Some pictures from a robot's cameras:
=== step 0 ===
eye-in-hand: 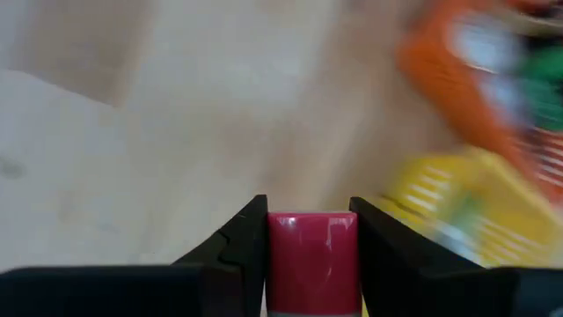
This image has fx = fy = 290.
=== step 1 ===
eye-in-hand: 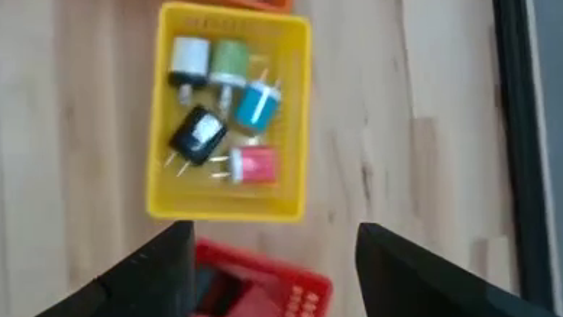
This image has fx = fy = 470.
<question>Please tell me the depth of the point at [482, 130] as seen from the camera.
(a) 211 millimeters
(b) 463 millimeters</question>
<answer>b</answer>
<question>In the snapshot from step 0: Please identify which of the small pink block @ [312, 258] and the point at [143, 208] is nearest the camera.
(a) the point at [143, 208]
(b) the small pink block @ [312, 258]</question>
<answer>b</answer>
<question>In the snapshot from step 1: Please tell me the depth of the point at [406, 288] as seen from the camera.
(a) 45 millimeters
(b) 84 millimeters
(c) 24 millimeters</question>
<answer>b</answer>
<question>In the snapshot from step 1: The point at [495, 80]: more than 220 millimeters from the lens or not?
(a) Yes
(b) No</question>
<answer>a</answer>
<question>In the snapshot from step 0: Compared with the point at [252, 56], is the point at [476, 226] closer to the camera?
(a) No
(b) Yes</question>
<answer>a</answer>
